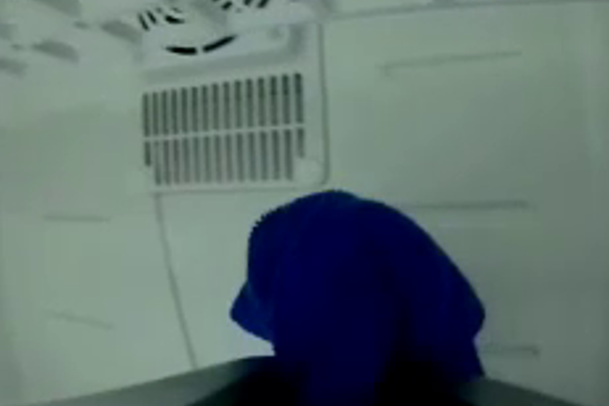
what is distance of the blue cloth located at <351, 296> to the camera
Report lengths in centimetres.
About 8.9 cm from the camera.
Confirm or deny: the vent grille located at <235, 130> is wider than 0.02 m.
yes
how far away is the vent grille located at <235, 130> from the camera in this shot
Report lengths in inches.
Maybe 7.1 in.
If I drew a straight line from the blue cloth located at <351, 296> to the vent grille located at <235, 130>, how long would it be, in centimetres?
They're about 11.4 cm apart.
